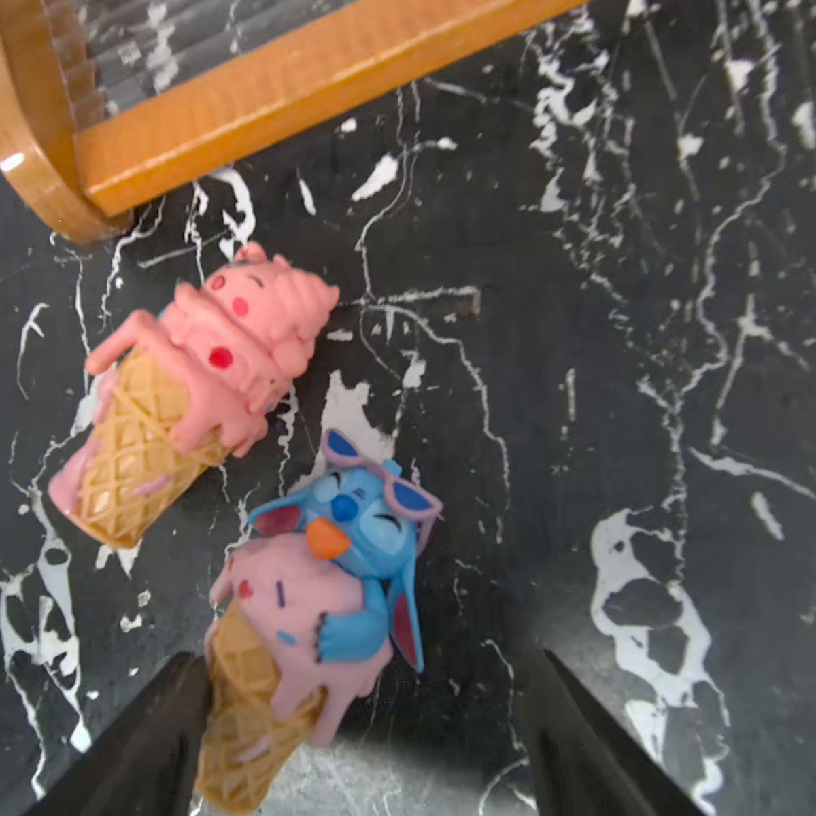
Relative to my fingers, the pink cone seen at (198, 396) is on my left.
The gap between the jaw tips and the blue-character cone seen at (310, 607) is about 2 cm.
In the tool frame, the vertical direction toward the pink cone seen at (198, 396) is up.
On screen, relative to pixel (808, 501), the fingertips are lower.
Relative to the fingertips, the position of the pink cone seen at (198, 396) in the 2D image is higher.
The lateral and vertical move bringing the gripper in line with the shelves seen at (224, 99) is 4 cm to the left and 10 cm up.
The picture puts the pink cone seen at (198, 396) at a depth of 10 cm.
